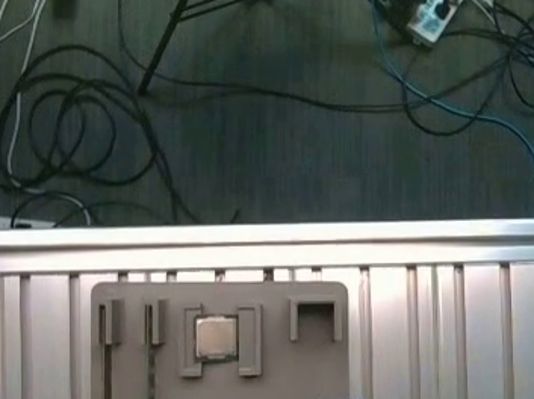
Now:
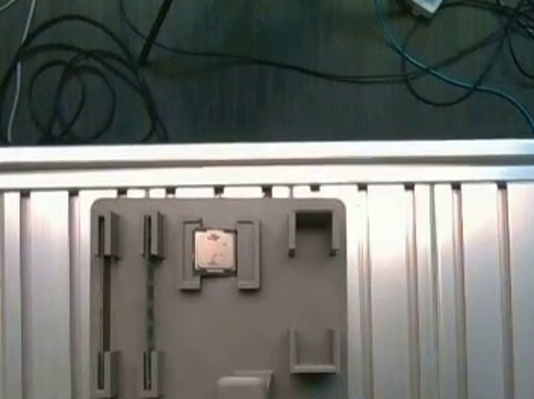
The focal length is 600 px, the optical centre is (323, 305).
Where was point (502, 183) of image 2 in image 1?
[505, 263]
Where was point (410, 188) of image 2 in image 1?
[412, 269]
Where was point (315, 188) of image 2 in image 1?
[316, 270]
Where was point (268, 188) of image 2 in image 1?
[269, 271]
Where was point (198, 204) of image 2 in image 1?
[199, 289]
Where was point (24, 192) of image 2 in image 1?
[25, 276]
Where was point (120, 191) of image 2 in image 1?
[120, 274]
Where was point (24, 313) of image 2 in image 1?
[25, 397]
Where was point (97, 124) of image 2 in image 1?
[97, 154]
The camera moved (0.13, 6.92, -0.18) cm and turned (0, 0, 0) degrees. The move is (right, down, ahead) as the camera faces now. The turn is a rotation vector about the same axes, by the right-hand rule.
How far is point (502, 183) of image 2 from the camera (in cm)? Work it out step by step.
In image 1: (505, 263)
Lens distortion: small
With the camera's turn undone = (505, 263) rotated by (0, 0, 0) degrees = (505, 263)
Parallax in y = 263 - 183 = 80 px
Pixels from centre = 263 - 305 = -42 px
Depth = (focal length * move down - pixels from centre * move ahead) / parallax = (600 * 6.92 - (-42) * (-0.18)) / 80 = (4152 - 7.56) / 80 = 4144.44 / 80 = 51.8 cm
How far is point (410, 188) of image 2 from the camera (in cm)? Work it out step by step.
In image 1: (412, 269)
Lens distortion: small
With the camera's turn undone = (412, 269) rotated by (0, 0, 0) degrees = (412, 269)
Parallax in y = 269 - 188 = 81 px
Pixels from centre = 269 - 305 = -36 px
Depth = (focal length * move down - pixels from centre * move ahead) / parallax = (600 * 6.92 - (-36) * (-0.18)) / 81 = (4152 - 6.48) / 81 = 4145.52 / 81 = 51.2 cm
